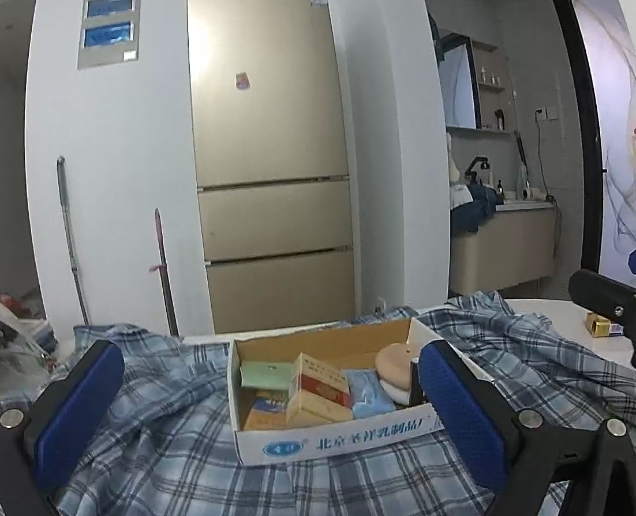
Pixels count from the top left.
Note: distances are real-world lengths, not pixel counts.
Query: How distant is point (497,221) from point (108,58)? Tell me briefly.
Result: About 201 centimetres.
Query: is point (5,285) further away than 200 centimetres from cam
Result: Yes
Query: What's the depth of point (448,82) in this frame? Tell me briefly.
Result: 187 centimetres from the camera.
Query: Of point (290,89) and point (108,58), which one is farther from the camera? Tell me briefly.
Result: Looks like point (108,58).
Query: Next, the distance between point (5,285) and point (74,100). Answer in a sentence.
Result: I'd say 234 centimetres.
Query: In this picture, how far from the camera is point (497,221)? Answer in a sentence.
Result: I'd estimate 149 centimetres.
